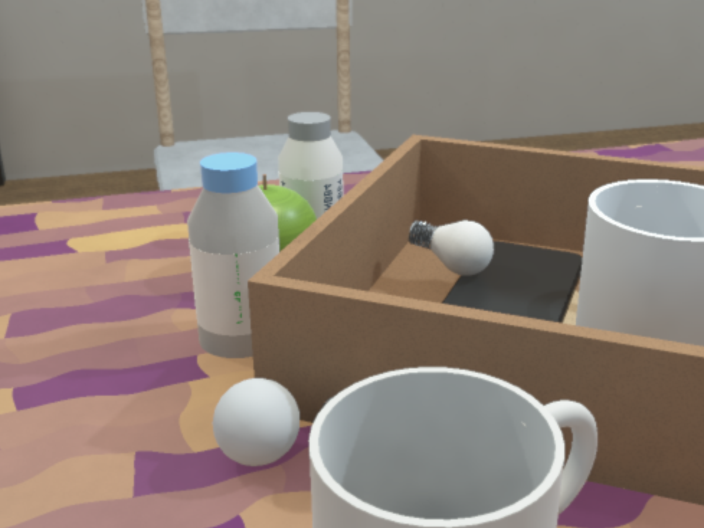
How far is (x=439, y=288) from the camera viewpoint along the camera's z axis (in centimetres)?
55.3

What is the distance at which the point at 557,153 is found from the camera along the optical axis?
0.582m

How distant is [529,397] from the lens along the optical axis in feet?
1.008

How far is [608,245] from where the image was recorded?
407mm

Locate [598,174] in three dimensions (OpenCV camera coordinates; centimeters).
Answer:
(17.3, -6.3, 57.5)

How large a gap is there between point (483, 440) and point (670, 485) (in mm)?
101

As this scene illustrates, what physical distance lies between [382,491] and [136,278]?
0.296 meters

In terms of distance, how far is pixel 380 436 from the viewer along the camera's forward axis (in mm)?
333

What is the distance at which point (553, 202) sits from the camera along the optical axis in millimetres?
595

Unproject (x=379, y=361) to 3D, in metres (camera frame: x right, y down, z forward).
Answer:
(0.013, 0.046, 0.398)

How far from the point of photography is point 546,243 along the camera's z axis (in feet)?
2.004

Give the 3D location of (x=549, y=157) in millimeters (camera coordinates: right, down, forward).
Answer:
(140, -76, 583)

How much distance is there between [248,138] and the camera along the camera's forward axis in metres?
1.820

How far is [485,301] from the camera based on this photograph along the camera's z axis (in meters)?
0.510
